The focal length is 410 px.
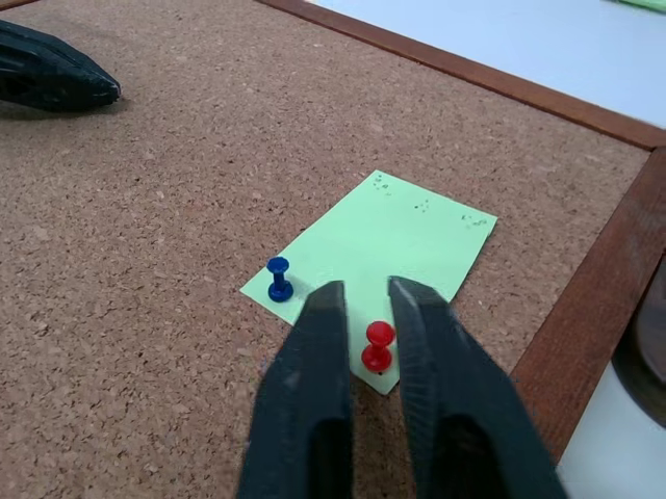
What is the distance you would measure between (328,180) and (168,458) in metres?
0.106

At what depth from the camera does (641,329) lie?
4.60 inches

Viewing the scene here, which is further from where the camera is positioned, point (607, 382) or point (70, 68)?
point (70, 68)

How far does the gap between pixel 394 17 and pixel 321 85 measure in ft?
0.398

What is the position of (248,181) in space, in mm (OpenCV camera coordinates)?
(-31, -26, 157)

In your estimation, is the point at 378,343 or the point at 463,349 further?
the point at 378,343

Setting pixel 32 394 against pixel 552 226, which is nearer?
pixel 32 394

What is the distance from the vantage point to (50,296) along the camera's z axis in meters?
0.123

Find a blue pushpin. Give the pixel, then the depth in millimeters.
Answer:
(277, 282), 120 millimeters

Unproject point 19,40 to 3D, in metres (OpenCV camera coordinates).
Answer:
(-0.129, -0.088, 0.169)

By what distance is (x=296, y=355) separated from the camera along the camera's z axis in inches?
2.99

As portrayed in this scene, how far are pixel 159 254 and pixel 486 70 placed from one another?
0.185 m

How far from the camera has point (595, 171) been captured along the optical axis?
16.3 cm

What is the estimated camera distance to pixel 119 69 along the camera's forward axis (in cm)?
21.3

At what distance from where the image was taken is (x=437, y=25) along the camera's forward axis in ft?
0.898

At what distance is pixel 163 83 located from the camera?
20.4 centimetres

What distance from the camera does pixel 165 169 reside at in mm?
161

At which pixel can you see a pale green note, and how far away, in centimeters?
(402, 228), 14.2 centimeters

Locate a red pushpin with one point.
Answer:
(379, 348)

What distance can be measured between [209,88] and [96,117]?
0.175 feet
